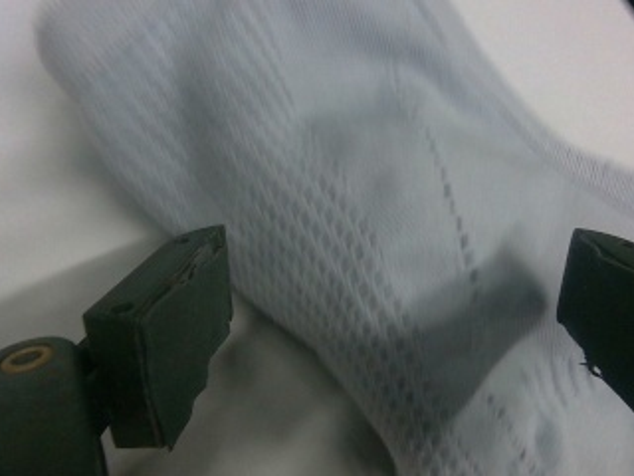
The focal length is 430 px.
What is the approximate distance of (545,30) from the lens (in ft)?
0.844

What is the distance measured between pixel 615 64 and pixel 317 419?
319 millimetres

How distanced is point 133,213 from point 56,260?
2.1 centimetres

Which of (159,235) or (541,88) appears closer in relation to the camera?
(159,235)

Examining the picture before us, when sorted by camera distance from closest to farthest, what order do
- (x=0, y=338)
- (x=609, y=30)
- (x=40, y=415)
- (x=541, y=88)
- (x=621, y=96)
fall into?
(x=40, y=415) < (x=0, y=338) < (x=541, y=88) < (x=621, y=96) < (x=609, y=30)

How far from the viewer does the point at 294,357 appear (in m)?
0.125

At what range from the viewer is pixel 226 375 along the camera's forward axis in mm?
116

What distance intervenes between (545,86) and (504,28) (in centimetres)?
4.1

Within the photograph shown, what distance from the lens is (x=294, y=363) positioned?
0.124 m

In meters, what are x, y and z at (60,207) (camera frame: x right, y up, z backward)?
(-0.065, 0.008, -0.114)

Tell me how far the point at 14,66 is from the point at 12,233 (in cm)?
4.8

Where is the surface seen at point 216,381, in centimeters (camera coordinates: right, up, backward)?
(-2.6, -3.8, -11.5)

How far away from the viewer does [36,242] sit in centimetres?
10.9

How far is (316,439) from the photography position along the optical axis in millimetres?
119

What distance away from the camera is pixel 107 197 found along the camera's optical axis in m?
0.119

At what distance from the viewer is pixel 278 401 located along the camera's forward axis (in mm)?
118

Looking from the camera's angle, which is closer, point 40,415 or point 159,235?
point 40,415

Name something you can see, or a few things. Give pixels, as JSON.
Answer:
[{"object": "mesh-patterned garment", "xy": [373, 229]}]
